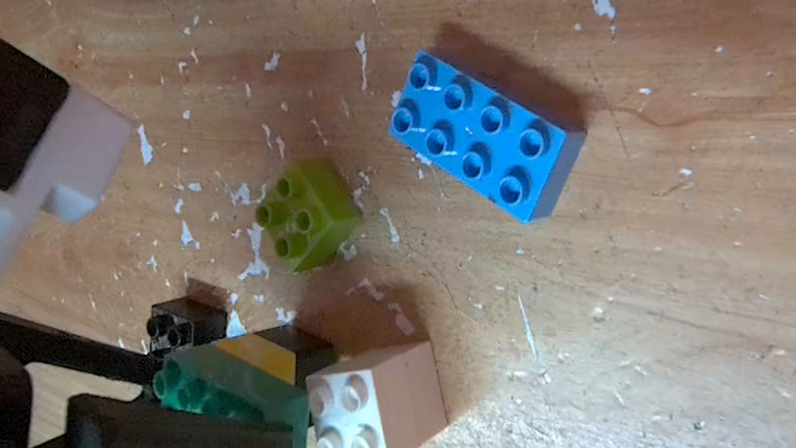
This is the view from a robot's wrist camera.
The width of the blue brick is 3 centimetres.
In camera coordinates, the blue brick has a depth of 22 centimetres.
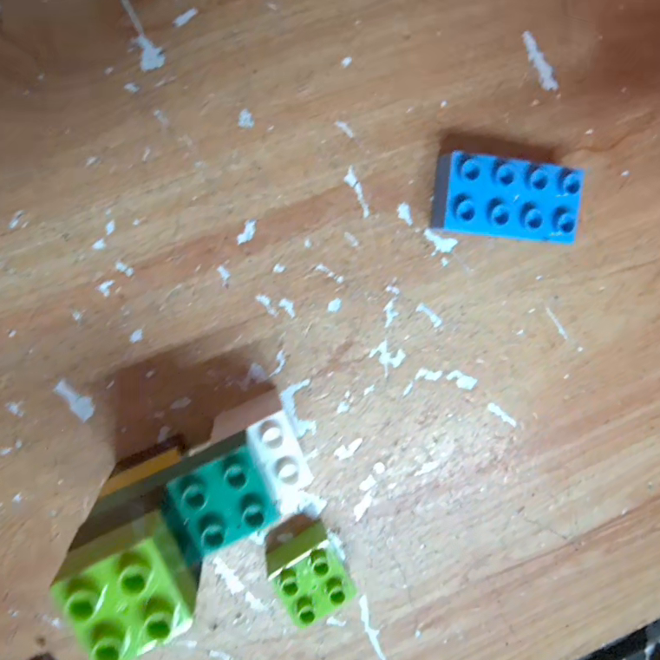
The width of the lime brick seen at (306, 566) is 3 centimetres.
In camera coordinates, the lime brick seen at (306, 566) has a depth of 27 centimetres.
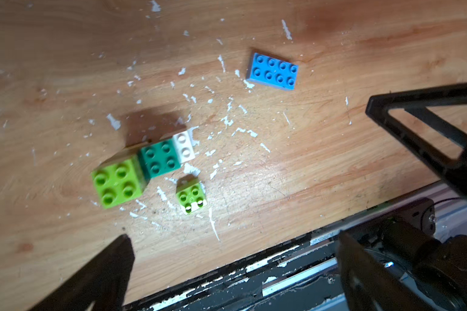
In camera coordinates, the blue brick seen at (271, 71) has a depth of 27 centimetres.
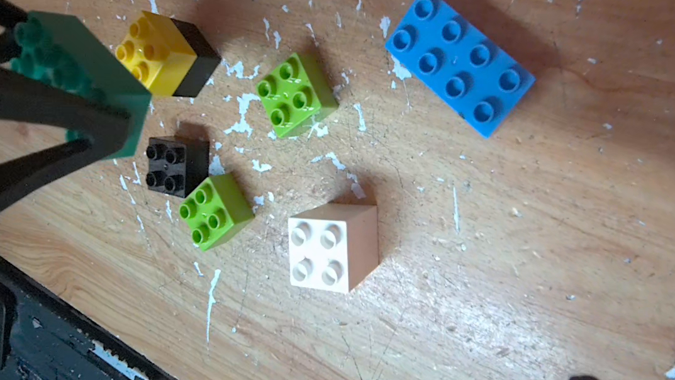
In camera coordinates, the blue brick seen at (446, 53) has a depth of 19 centimetres.
